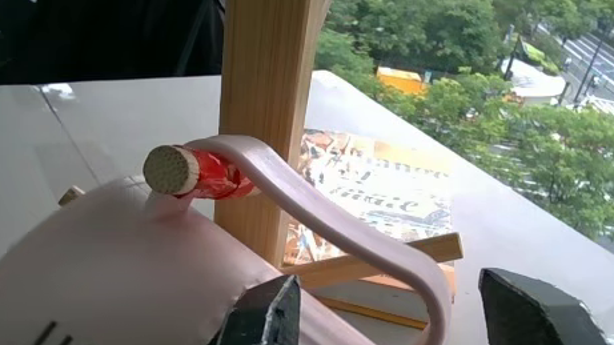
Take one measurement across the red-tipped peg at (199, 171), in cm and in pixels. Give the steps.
Real span ~ 1.2 cm
Edge pixels: (194, 197), (204, 152)
Span in the image = sqrt((204 - 194)**2 + (197 - 152)**2) = 46 px
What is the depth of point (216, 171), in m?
0.130
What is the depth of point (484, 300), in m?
0.101
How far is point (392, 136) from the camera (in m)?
0.631
